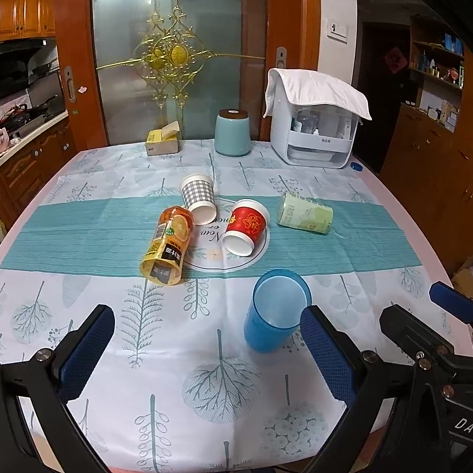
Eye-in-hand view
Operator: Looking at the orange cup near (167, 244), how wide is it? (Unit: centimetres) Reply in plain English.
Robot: The orange cup near (167, 244) is approximately 5.4 cm in width.
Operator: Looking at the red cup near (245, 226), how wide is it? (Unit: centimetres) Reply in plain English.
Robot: The red cup near (245, 226) is approximately 6.6 cm in width.
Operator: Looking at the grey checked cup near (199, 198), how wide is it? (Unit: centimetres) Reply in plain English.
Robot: The grey checked cup near (199, 198) is approximately 5.9 cm in width.
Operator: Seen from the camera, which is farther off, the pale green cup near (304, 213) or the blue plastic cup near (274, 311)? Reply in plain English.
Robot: Between the pale green cup near (304, 213) and the blue plastic cup near (274, 311), the object deeper in the scene is the pale green cup.
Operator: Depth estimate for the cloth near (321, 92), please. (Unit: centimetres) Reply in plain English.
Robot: The distance between the lens and the cloth near (321, 92) is 44.3 cm.
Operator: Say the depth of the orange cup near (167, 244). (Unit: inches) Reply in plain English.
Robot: Relative to the camera, the orange cup near (167, 244) sits at a depth of 12.7 in.
